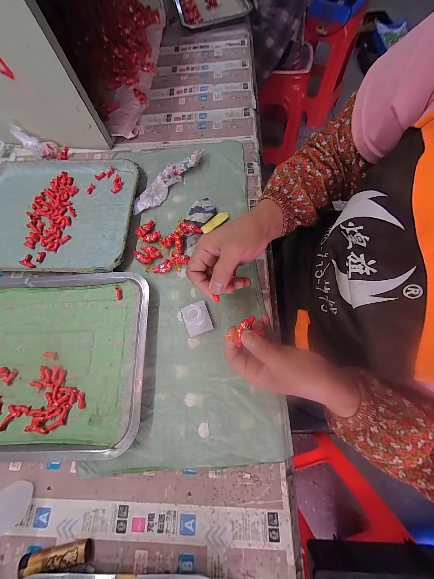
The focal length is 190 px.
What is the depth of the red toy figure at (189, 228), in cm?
36.0
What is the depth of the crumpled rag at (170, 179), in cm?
39.3
